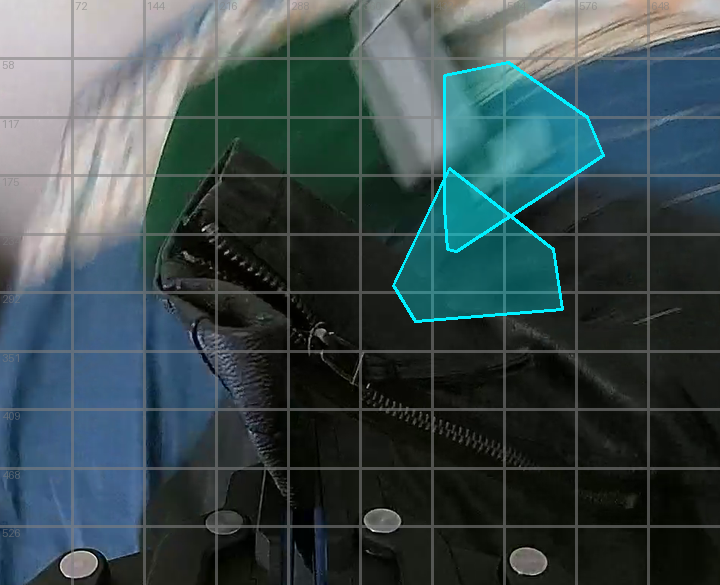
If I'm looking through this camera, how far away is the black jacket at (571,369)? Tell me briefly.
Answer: About 168 mm.
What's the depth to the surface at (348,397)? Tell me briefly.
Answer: I'd say 114 mm.
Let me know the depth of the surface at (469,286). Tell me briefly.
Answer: Approximately 227 mm.
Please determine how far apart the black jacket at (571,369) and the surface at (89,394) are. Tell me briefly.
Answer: Approximately 357 mm.
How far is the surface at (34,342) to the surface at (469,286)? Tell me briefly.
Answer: Around 478 mm, point to point.
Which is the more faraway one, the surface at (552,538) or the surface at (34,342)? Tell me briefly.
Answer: I think the surface at (34,342).
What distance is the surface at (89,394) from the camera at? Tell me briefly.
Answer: The surface at (89,394) sits about 339 mm away.
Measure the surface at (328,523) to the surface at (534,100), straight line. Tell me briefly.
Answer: It comes to 266 mm.
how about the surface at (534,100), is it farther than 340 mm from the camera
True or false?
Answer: false
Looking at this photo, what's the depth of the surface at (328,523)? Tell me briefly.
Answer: Looks like 73 mm.
